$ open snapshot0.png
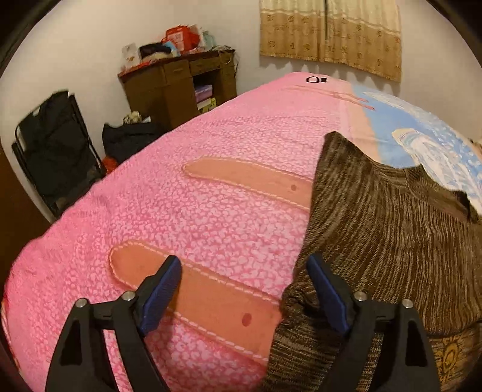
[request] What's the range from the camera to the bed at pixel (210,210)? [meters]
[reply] Looks like 0.145m.
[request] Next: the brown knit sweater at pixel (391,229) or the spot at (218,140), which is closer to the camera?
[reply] The brown knit sweater at pixel (391,229).
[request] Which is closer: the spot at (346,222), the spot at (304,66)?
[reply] Pretty sure it's the spot at (346,222).
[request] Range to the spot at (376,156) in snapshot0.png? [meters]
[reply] That's 0.196m.
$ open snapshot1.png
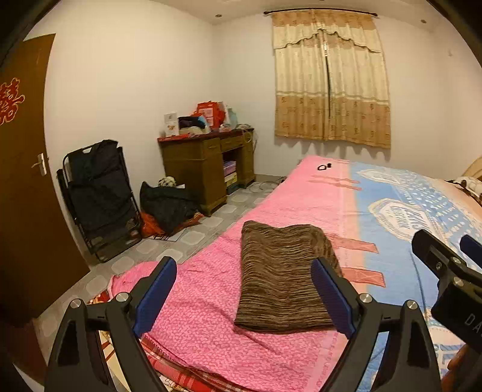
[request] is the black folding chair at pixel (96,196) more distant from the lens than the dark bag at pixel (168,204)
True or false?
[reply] false
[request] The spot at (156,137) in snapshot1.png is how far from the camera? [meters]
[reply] Close to 1.661m.
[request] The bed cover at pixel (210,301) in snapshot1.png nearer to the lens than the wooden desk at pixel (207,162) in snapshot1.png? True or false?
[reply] true
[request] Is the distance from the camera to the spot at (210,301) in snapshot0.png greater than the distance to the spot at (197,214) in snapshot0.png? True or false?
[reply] false
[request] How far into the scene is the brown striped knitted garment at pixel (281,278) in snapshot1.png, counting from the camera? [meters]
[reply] Close to 0.320m.
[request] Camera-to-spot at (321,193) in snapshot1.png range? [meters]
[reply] Close to 0.706m.
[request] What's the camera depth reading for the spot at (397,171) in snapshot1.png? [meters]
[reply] Somewhere near 1.059m.
